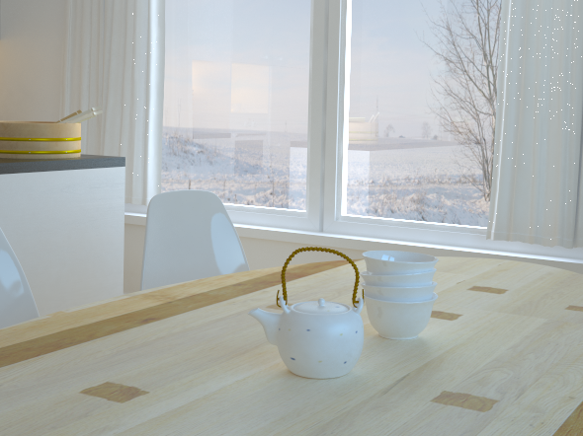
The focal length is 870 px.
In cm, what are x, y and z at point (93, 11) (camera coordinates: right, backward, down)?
(-113, -498, -118)

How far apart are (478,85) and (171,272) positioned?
1912 mm

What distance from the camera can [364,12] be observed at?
426cm

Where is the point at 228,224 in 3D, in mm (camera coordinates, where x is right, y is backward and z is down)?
(-204, -2882, 19)

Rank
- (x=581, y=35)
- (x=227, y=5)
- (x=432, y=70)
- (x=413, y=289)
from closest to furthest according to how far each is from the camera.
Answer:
(x=413, y=289) < (x=581, y=35) < (x=432, y=70) < (x=227, y=5)

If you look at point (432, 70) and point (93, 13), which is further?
point (93, 13)

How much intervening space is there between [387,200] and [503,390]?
290cm

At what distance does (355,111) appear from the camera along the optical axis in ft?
14.2

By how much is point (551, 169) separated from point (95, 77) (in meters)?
2.69

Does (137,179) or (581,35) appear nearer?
(581,35)

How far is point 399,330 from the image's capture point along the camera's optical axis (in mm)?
1692

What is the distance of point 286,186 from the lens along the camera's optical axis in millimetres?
4599

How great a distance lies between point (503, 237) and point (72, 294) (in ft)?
5.95

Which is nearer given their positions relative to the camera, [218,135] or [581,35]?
[581,35]

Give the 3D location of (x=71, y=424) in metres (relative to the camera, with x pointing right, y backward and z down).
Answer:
(-0.30, -1.25, 0.28)

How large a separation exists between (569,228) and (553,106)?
0.52 meters

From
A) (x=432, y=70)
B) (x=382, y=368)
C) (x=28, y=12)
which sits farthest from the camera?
(x=28, y=12)

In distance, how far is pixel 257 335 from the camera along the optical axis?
173 cm

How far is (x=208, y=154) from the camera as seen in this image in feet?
15.9

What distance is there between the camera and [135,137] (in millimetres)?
4846

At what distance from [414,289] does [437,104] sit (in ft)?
8.42

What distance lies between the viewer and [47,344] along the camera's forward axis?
165cm

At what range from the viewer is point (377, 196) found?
4.32 metres
